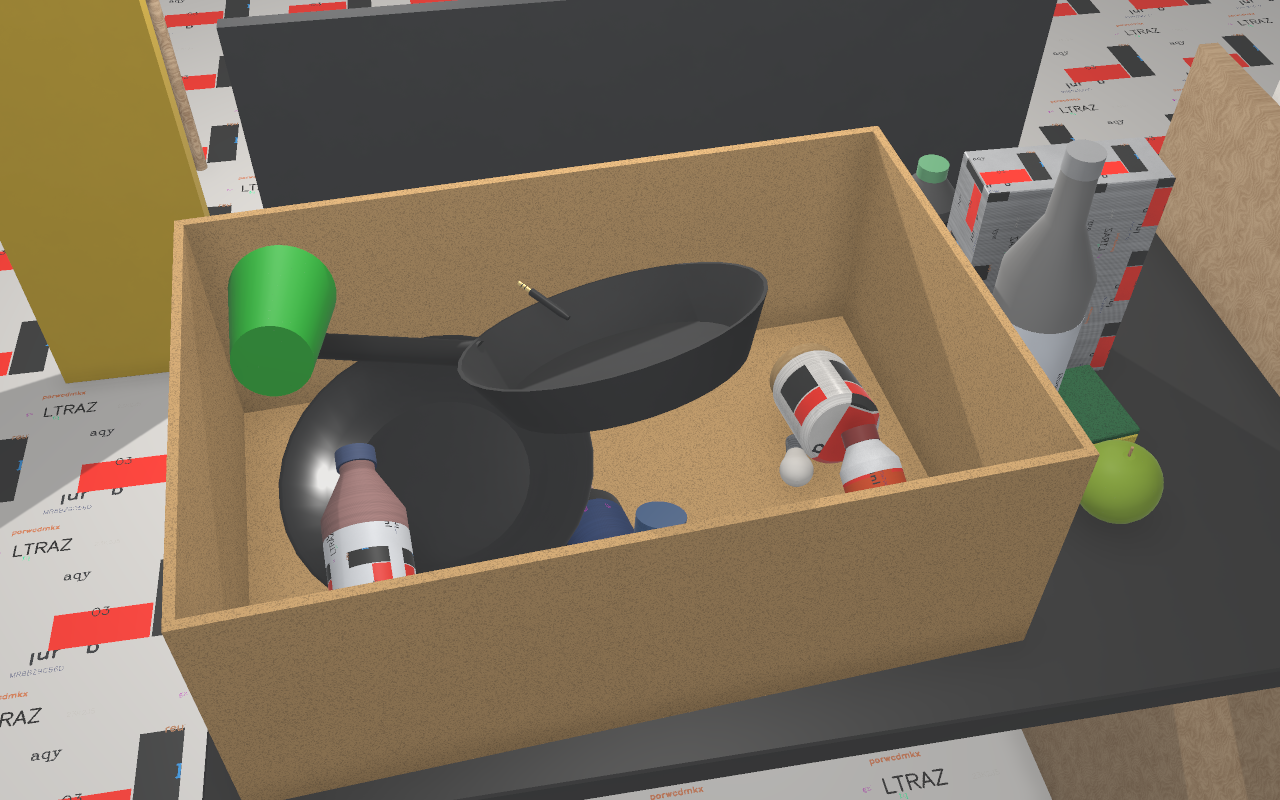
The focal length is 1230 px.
What's the camera depth reading for the bulb at <795, 464>? 1062 mm
Measure the plug at <545, 301> to the cup at <278, 318>, straight line. 222 mm
Is the distance from the camera to the surface at <257, 522> greater than the distance to the cup at <278, 318>? Answer yes or no. yes
Tell me the distance from the camera to the pan at <598, 347>. 1006 mm
